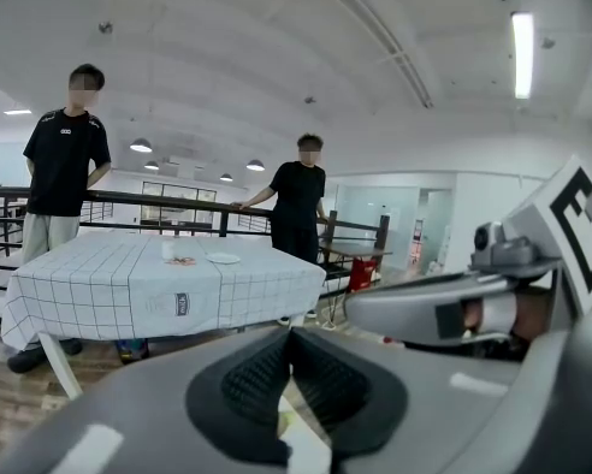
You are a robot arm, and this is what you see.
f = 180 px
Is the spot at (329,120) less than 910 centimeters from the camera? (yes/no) yes
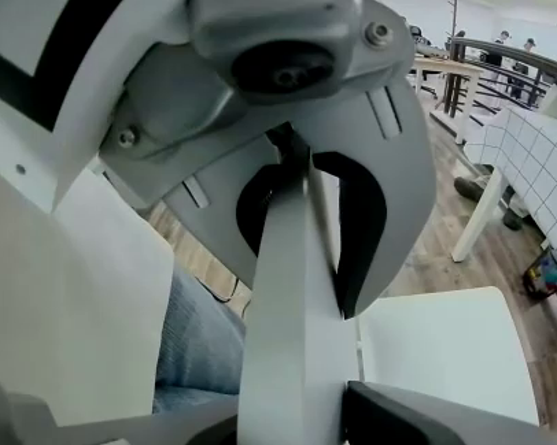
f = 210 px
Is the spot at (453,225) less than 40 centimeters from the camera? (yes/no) no
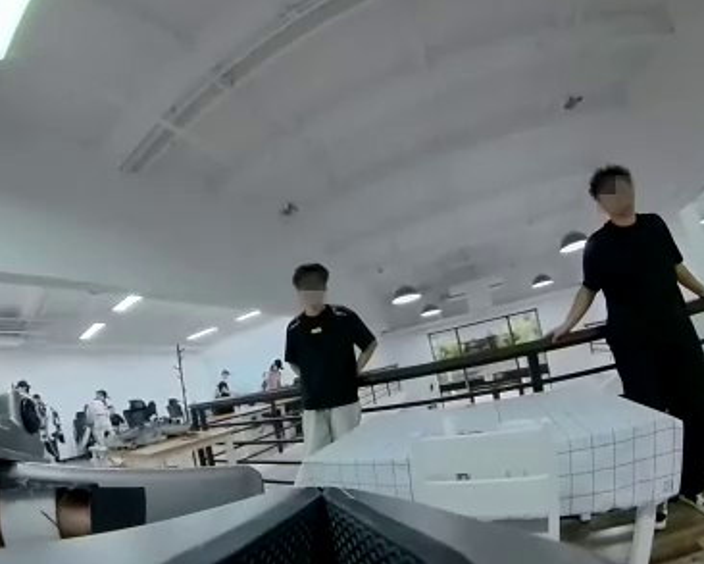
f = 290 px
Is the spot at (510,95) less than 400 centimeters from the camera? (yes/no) yes
